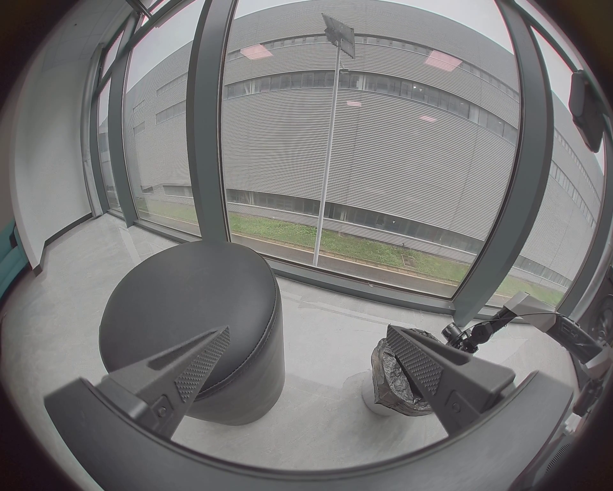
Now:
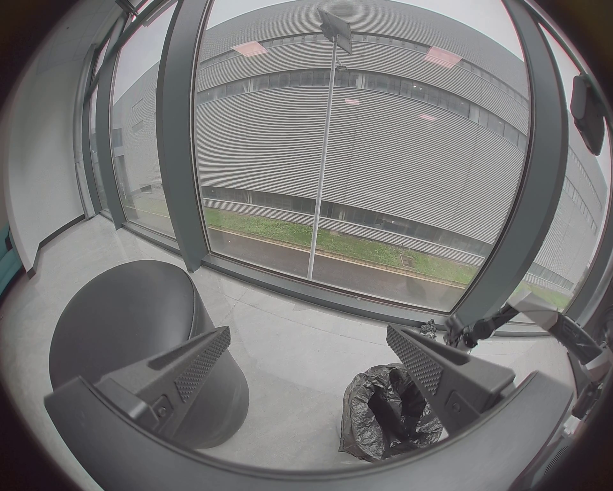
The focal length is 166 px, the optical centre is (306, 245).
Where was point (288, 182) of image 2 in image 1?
[311, 183]
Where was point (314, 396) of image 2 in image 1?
[339, 369]
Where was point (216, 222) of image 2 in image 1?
[239, 219]
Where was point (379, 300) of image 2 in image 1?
[388, 287]
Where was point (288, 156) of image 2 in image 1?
[312, 161]
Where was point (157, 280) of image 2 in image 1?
[231, 255]
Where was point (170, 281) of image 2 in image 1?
[243, 255]
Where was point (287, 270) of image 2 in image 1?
[306, 262]
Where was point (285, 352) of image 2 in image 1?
[311, 332]
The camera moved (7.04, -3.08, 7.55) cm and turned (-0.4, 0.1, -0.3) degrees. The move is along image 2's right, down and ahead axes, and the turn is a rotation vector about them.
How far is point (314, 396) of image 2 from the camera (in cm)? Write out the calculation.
In image 1: (339, 369)
Lens distortion: too large to triangulate
Estimated depth: about 32.8 cm
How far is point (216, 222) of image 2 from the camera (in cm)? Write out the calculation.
In image 1: (239, 219)
Lens distortion: too large to triangulate
Estimated depth: about 63.0 cm
